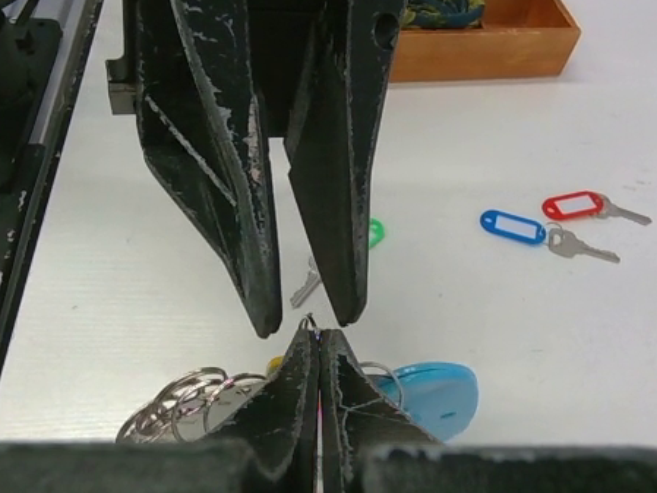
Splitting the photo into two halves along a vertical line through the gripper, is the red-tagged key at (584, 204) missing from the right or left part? Left
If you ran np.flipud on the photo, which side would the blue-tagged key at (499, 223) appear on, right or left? Right
